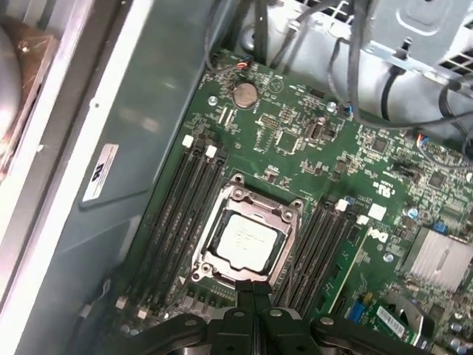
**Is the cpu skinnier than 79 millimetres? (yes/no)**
yes

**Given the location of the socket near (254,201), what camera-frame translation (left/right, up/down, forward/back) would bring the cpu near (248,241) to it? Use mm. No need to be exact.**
right by 5 millimetres, up by 34 millimetres, forward by 0 millimetres

